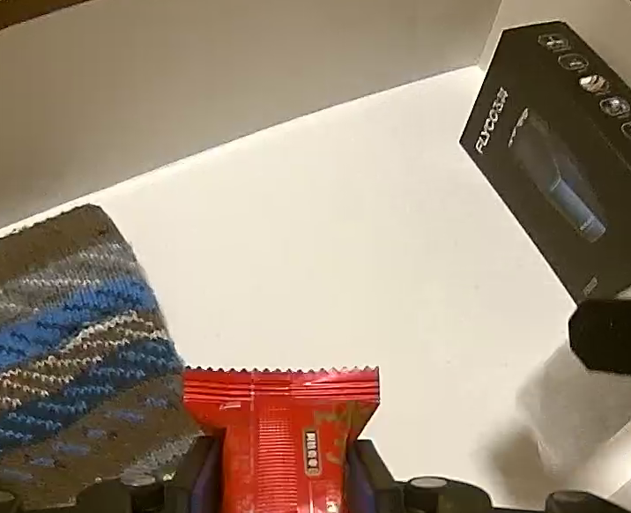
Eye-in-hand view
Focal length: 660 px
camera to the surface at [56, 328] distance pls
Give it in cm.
23.3 centimetres
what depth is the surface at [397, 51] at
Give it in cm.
33.9 centimetres
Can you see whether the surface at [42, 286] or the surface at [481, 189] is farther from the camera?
The surface at [481, 189]
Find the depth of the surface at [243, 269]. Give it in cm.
28.6 centimetres
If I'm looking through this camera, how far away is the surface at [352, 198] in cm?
31.7 centimetres
